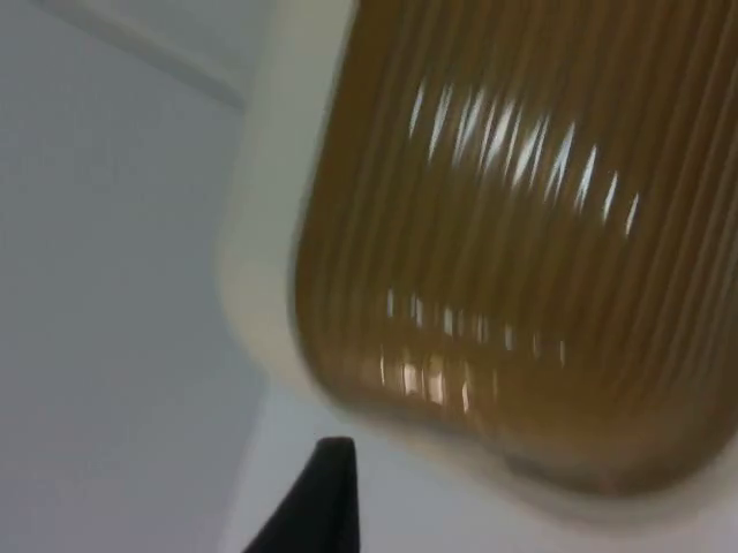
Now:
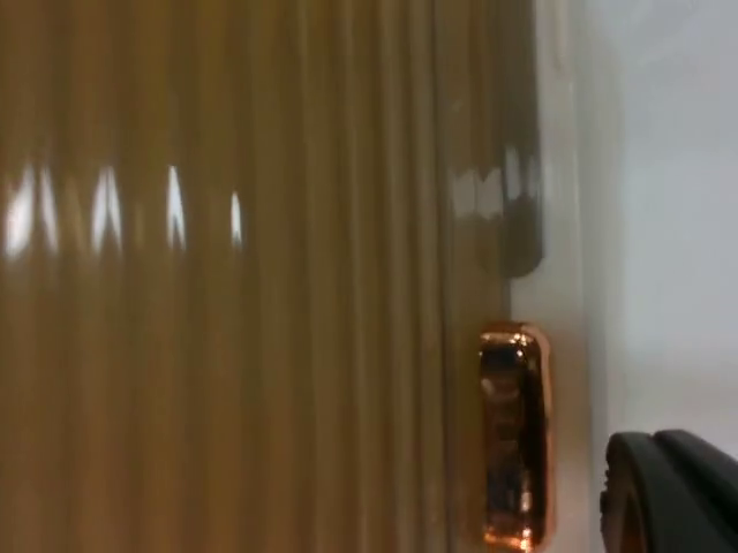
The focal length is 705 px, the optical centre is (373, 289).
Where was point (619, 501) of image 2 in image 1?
on the gripper
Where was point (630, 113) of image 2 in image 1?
out of view
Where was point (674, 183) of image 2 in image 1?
out of view
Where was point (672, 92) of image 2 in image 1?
out of view
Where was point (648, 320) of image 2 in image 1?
out of view
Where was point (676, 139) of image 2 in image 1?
out of view
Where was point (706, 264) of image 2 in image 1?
out of view
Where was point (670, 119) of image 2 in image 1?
out of view
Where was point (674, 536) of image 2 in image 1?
on the gripper
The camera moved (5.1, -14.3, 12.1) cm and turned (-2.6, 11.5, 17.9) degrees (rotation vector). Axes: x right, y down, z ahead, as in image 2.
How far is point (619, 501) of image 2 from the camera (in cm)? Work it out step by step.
Same point in image 1: it moves with the camera, so can't triangulate
Estimated depth ~ 11.7 cm
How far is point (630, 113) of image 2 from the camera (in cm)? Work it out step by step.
Same point in image 1: out of view, so can't triangulate
Estimated depth ~ 26.0 cm
